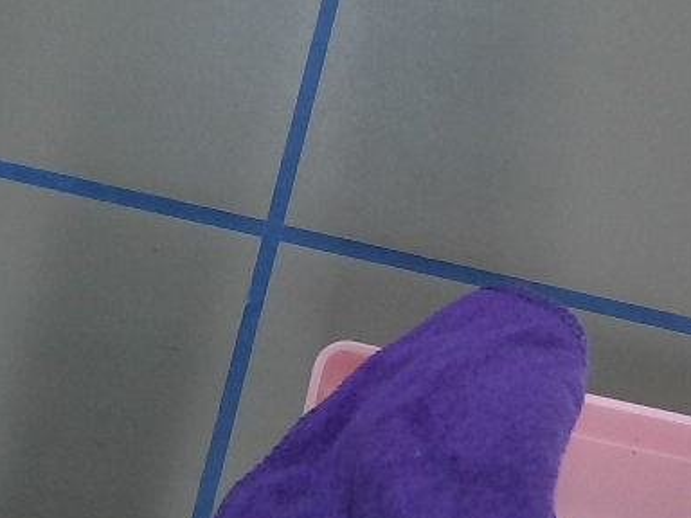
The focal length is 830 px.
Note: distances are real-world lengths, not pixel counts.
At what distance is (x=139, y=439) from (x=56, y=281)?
101 mm

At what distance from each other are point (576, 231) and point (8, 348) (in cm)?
33.5

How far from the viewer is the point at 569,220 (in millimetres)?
500

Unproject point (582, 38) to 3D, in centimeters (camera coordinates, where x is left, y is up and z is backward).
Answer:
(-14.8, 13.7, -52.7)

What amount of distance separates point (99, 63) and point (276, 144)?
11.5 centimetres

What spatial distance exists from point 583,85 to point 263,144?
0.659 feet

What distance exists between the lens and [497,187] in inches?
19.74

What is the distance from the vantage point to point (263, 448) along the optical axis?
1.506 feet

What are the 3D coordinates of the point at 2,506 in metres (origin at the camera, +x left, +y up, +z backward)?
(0.185, -0.134, -0.444)

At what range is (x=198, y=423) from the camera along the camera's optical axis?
460 mm

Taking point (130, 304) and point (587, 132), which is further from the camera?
point (587, 132)

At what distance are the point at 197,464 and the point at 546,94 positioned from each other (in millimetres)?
304

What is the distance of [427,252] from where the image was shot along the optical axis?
49.0cm

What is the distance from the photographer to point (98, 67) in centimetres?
50.2

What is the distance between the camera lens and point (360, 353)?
375 millimetres

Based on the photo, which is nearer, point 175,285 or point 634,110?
point 175,285

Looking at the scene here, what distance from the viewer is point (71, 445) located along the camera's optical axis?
0.453m

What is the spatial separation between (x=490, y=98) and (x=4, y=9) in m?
0.295

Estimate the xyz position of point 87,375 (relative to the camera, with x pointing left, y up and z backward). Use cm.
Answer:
(14.4, -6.5, -46.2)

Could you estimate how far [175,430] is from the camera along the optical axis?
45.8 centimetres
